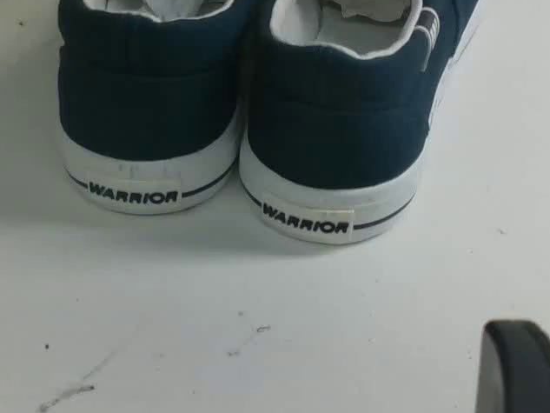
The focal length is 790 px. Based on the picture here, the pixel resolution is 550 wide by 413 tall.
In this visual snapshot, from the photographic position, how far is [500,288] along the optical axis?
0.282 metres

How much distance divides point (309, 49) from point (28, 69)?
16.8 centimetres

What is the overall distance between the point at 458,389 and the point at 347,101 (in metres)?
0.098

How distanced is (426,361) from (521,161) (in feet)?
0.376

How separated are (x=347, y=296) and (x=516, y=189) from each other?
0.093 m

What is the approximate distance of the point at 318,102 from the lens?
249 mm

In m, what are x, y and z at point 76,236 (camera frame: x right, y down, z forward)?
(-0.072, 0.011, 0.285)

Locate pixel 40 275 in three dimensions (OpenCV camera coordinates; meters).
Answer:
(-0.081, 0.024, 0.272)

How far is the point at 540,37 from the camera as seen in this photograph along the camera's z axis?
15.75 inches

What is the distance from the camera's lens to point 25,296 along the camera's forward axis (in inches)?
10.45

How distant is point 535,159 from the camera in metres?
0.333

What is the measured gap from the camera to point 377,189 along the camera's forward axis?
275mm

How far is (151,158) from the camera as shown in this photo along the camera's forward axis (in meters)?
0.274

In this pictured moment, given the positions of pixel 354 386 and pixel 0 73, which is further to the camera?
pixel 0 73

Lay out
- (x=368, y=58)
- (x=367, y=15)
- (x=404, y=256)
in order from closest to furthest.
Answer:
(x=368, y=58) < (x=404, y=256) < (x=367, y=15)

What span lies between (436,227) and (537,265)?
3.8 centimetres

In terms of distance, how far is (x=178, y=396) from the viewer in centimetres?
24.3

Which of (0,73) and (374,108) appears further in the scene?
(0,73)

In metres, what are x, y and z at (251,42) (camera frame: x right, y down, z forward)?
(-0.008, -0.059, 0.283)

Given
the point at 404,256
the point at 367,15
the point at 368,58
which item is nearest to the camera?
the point at 368,58

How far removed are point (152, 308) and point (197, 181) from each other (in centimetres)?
5.2

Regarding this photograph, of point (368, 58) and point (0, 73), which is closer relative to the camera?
point (368, 58)

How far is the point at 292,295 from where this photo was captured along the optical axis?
0.896ft
